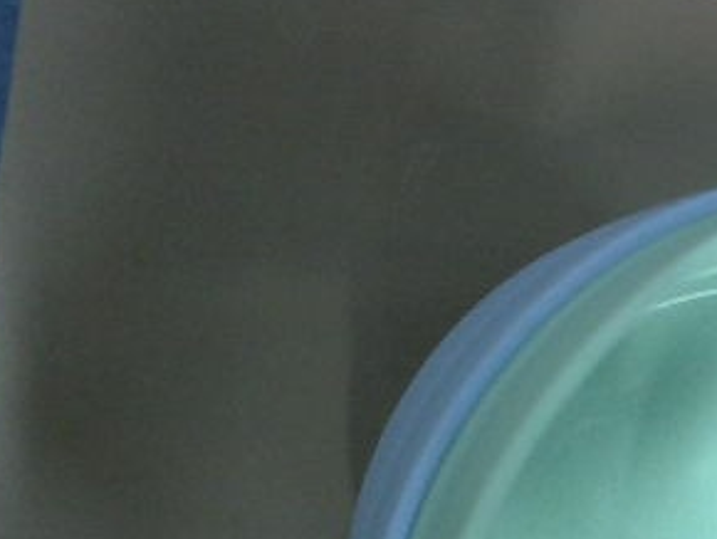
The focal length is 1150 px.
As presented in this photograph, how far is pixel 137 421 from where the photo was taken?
22.0 cm

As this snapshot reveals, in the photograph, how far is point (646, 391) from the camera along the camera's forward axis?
8.94 inches

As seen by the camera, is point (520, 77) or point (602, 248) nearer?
point (602, 248)

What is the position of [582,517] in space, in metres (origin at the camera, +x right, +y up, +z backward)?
(0.046, -0.051, -0.229)

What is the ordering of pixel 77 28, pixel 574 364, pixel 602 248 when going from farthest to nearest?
pixel 77 28, pixel 602 248, pixel 574 364

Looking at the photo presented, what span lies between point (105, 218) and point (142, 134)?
17mm

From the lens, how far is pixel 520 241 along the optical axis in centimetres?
23.6

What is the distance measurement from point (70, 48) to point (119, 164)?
0.86 inches

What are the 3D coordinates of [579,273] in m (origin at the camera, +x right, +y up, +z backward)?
(0.033, -0.001, -0.171)

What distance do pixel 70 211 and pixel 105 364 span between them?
2.9cm

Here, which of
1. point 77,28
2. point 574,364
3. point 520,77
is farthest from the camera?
point 520,77

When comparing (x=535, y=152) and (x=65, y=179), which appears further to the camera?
(x=535, y=152)

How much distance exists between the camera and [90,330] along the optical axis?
216 mm

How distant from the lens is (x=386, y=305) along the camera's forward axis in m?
0.230

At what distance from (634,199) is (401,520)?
110mm

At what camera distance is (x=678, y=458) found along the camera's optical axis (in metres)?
0.231

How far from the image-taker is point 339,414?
229mm

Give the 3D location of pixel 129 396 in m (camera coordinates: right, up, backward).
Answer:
(-0.043, -0.024, -0.219)

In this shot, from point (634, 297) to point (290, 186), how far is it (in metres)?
0.086

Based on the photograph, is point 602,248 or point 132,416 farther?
point 132,416

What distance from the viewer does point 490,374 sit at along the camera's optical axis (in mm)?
163

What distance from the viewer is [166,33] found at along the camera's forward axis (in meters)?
0.215

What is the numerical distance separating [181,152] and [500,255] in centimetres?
6.7
